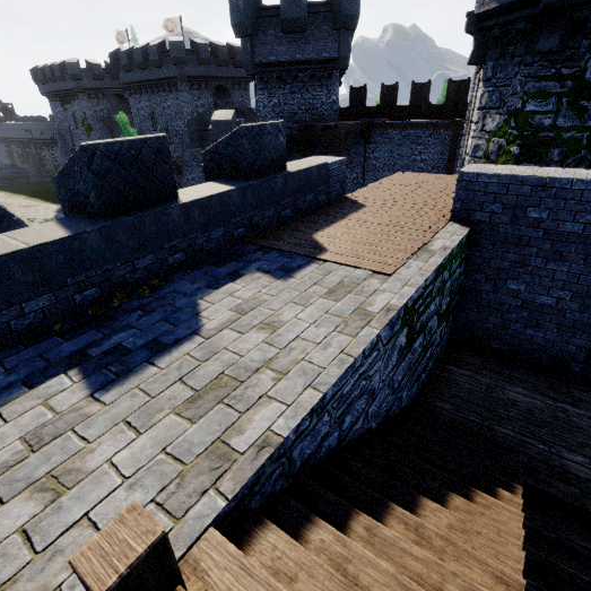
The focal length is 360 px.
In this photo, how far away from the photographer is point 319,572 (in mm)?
2236

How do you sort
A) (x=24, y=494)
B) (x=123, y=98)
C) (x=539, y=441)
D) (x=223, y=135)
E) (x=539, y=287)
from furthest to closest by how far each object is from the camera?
1. (x=123, y=98)
2. (x=223, y=135)
3. (x=539, y=287)
4. (x=539, y=441)
5. (x=24, y=494)

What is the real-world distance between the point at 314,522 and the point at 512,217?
6813 mm

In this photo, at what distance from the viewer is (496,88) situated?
1155 centimetres

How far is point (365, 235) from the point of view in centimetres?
709

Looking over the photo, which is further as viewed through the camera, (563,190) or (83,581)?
(563,190)

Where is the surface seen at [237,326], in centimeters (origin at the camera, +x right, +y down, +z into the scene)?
(-72, 37, 442)

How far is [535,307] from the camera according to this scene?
298 inches

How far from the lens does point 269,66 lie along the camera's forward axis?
21128 mm

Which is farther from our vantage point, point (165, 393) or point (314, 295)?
point (314, 295)

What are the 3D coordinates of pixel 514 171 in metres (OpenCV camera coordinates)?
(4.19, -2.38, 7.11)

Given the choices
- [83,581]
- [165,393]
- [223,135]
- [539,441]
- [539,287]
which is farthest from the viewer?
[223,135]

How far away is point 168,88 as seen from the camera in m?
36.5

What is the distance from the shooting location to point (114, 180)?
16.4ft

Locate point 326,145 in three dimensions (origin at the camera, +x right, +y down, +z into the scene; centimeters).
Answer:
(189, -956, 2324)

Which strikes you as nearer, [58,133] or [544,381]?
[544,381]

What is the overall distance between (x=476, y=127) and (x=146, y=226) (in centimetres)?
1210

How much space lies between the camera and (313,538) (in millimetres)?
2607

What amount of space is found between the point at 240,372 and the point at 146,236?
286cm

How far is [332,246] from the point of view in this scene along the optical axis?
6.61 m

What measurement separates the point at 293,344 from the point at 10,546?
278 cm

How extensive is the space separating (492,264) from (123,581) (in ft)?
26.5

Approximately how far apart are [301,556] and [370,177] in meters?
24.2
